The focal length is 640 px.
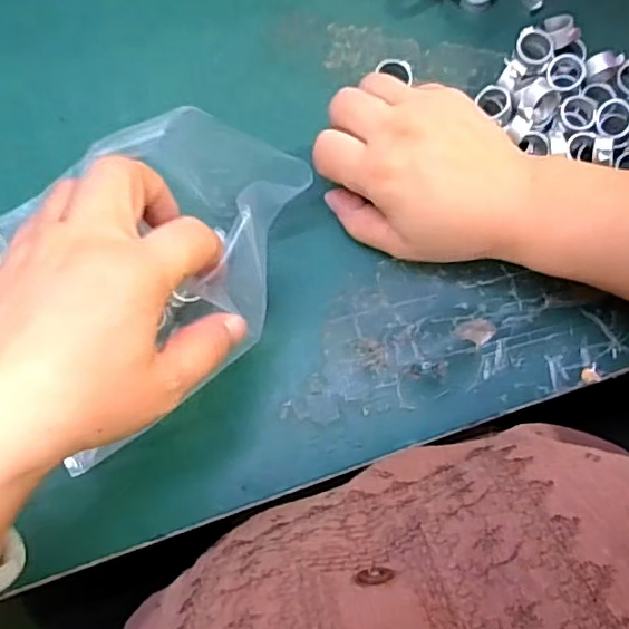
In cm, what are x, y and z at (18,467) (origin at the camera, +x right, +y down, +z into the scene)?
(-9.9, 5.2, 22.3)

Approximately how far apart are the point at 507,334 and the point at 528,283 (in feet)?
0.102

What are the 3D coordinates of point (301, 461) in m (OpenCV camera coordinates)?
(-0.007, 0.081, 0.344)

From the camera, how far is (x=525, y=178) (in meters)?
0.307

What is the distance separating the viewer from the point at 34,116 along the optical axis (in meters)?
0.400

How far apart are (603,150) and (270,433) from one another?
23.8 cm

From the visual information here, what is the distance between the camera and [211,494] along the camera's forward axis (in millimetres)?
346

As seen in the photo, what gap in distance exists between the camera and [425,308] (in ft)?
1.173

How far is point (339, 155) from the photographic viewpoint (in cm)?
32.7

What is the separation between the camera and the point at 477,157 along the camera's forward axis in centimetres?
31.6

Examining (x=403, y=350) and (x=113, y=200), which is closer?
(x=113, y=200)

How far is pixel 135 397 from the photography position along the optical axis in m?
0.248

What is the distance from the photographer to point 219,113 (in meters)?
0.394

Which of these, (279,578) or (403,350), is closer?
(279,578)

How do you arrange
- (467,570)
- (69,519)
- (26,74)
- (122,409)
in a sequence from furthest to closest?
(26,74)
(69,519)
(122,409)
(467,570)

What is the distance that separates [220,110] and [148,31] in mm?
63

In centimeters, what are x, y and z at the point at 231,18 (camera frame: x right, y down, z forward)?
(-4.6, -17.1, 40.6)

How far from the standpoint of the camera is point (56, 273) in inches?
9.84

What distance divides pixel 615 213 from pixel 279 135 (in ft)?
0.634

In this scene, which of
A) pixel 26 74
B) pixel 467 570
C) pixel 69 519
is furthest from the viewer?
pixel 26 74

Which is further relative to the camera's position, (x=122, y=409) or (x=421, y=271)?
(x=421, y=271)

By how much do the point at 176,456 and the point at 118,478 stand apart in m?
0.033

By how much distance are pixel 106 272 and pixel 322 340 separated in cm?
13.9
